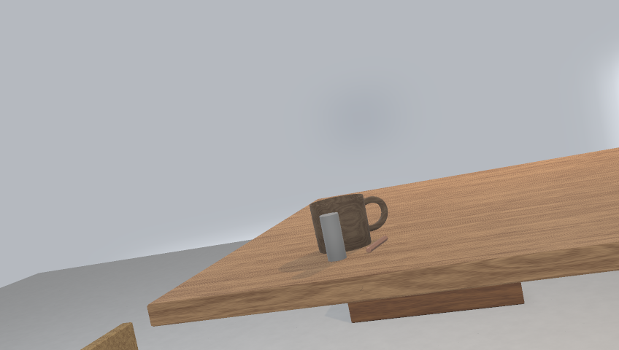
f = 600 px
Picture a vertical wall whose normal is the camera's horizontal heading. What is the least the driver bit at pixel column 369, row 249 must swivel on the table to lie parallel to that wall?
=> about 63°
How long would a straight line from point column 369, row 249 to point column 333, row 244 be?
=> about 52 millimetres
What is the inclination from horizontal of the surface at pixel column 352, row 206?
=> about 90°
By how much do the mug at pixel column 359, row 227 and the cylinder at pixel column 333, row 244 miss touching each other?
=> about 24 millimetres
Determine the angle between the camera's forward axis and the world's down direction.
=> about 87°
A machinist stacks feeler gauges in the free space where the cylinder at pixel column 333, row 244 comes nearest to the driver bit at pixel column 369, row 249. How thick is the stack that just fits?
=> about 27 millimetres
